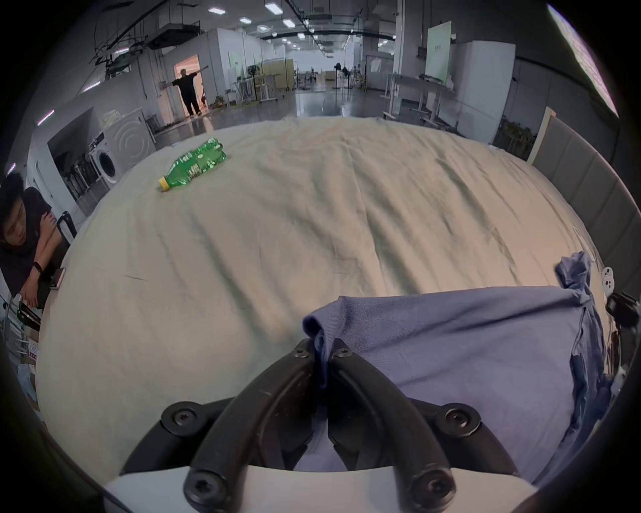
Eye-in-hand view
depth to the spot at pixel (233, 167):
320 mm
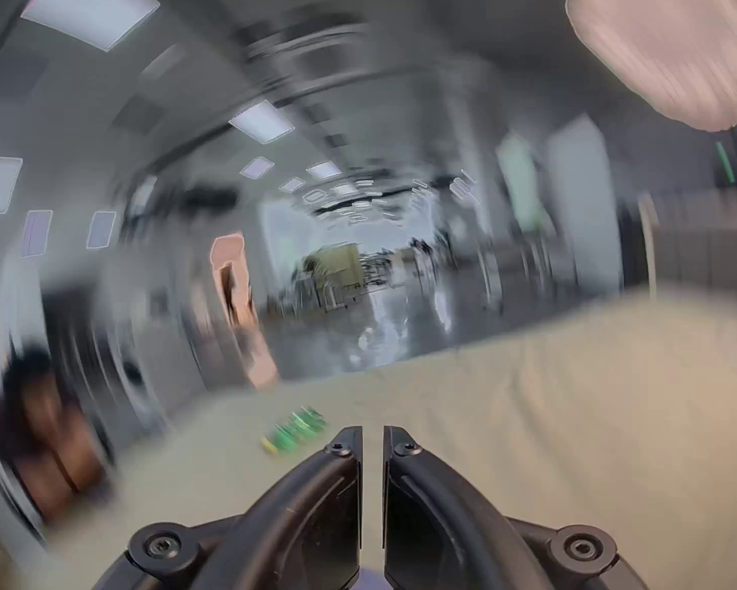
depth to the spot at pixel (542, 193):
3389 mm
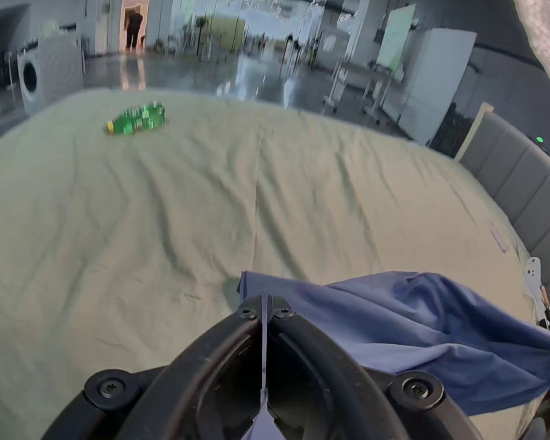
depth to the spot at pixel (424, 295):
261 mm
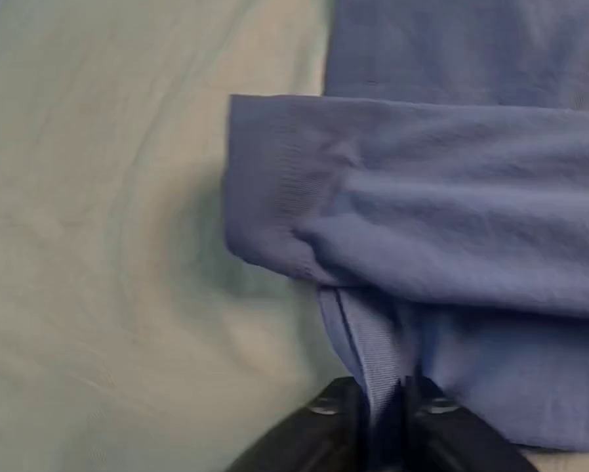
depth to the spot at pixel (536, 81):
115 mm
